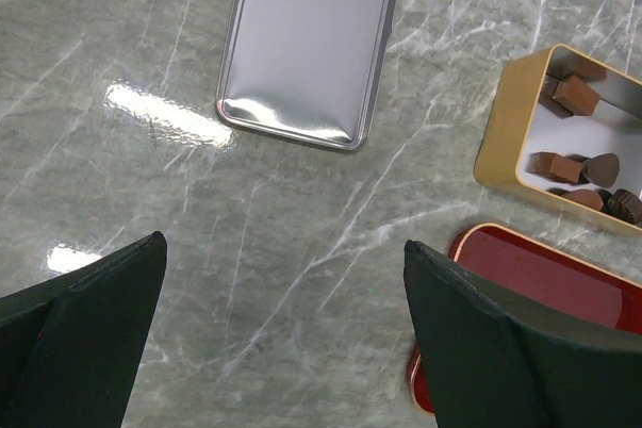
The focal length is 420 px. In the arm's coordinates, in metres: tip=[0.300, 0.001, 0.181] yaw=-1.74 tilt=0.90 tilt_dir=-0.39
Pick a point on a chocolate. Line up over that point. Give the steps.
Chocolate: at (574, 94)
Going straight down, the gripper lands at: (233, 219)
Gap right in the image ~ 0.289 m
Gap up in the image ~ 0.109 m
Image right, in the arm's axes = (cos(yaw), sin(yaw)) = (cos(-1.74), sin(-1.74)) = (-0.168, -0.986)
Image up, in the arm's axes = (-sin(yaw), cos(yaw)) = (0.986, -0.168)
Move = gap right * image right + gap up * image up = 0.289 * (-0.168, -0.986) + 0.109 * (0.986, -0.168) = (0.059, -0.303) m
Goal = tip + move = (0.300, 0.001) + (0.059, -0.303) = (0.359, -0.302) m
Length of the move = sqrt(0.059**2 + (-0.303)**2) = 0.309 m
Lined up before moving (within 0.02 m)? 0.309 >= 0.02, so no
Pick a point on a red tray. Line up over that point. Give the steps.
Red tray: at (539, 272)
Going straight down, the gripper lands at: (233, 219)
Gap right in the image ~ 0.279 m
Gap up in the image ~ -0.050 m
Image right, in the arm's axes = (cos(yaw), sin(yaw)) = (cos(-1.74), sin(-1.74)) = (-0.168, -0.986)
Image up, in the arm's axes = (-sin(yaw), cos(yaw)) = (0.986, -0.168)
Move = gap right * image right + gap up * image up = 0.279 * (-0.168, -0.986) + (-0.050) * (0.986, -0.168) = (-0.096, -0.267) m
Goal = tip + move = (0.300, 0.001) + (-0.096, -0.267) = (0.204, -0.266) m
Length of the move = sqrt((-0.096)**2 + (-0.267)**2) = 0.284 m
Lined up before moving (within 0.02 m)? 0.284 >= 0.02, so no
